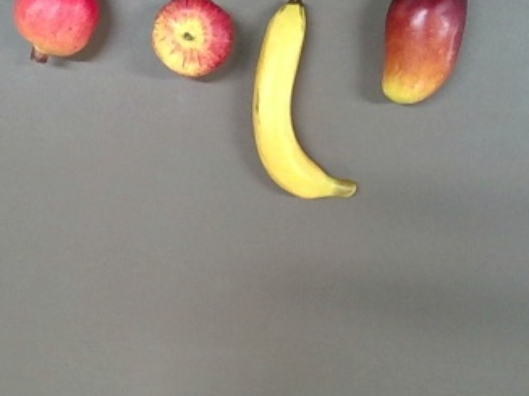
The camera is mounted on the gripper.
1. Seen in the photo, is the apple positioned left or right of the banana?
left
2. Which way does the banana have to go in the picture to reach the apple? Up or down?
up
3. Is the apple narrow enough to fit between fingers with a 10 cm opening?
Yes.
